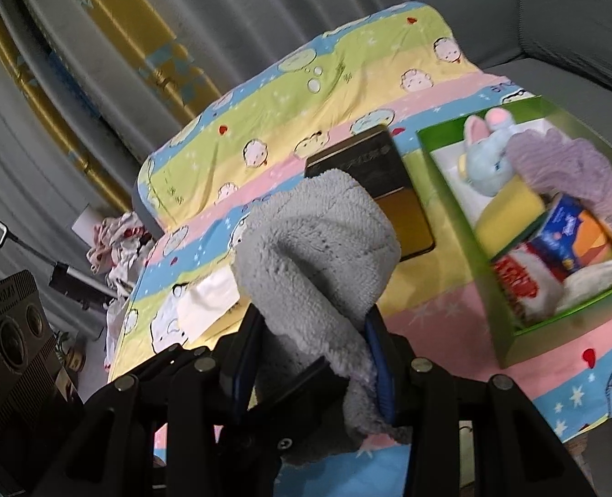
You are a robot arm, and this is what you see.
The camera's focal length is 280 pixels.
Q1. Check if the green box at <537, 340> is closer to camera than the spot at pixel <114, 326>.
A: No B: Yes
A1. B

Q2. how far away is the spot at pixel <511, 304> from the camera in this shot
A: 30.7 centimetres B: 10.4 centimetres C: 14.9 centimetres D: 21.4 centimetres
A2. C

Q3. Which sits further from the lens, the rigid gold tin at <405, 212> or the striped cartoon blanket at <267, 94>?
A: the striped cartoon blanket B: the rigid gold tin
A3. A

Q4. In this photo, does the plush bunny at <487, 157> lie less than 18 centimetres from the point the shot was taken from?
A: No B: Yes
A4. A

Q5. Checking: how far is the spot at pixel <257, 59> from the striped cartoon blanket at <267, 94>?
A: 43.9 centimetres B: 27.0 centimetres
A5. A

Q6. How much farther than the spot at pixel <376, 344> is the spot at pixel <178, 239> from the camera?
A: 58.9 centimetres B: 218.9 centimetres C: 113.6 centimetres D: 30.6 centimetres
A6. A

Q7. Estimate depth: the spot at pixel <257, 59>.
A: 207.7 centimetres B: 134.7 centimetres C: 87.4 centimetres
A7. C

Q8. Any idea how far the plush bunny at <487, 157> is from the green box at <537, 340>?
A: 18.5 centimetres B: 12.2 centimetres
A8. A

